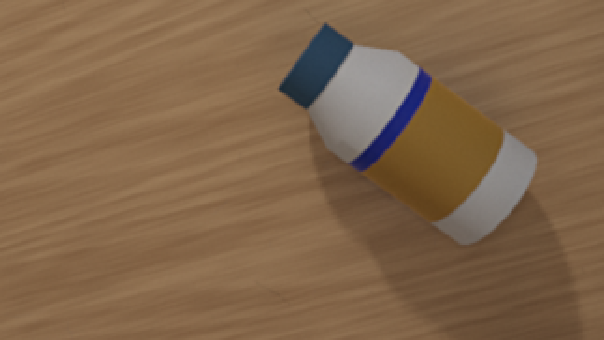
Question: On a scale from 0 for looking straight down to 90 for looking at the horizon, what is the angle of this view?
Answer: 15°

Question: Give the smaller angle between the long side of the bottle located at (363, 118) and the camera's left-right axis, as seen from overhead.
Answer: 36°

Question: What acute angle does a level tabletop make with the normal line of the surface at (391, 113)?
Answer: 77°

